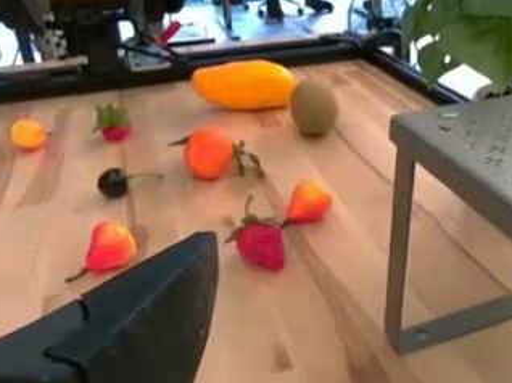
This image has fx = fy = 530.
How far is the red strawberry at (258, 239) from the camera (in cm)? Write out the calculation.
Actual span ≈ 4.0 cm
Edge pixels: (241, 222), (283, 264)
Span in pixels = √((283 - 241)² + (264 - 222)²) = 59 px
Depth = focal length · actual span / span in pixels = 530 · 4.0 / 59 = 35.9 cm
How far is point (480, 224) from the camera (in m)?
0.395
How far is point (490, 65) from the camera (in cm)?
29.5
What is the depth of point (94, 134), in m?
0.557
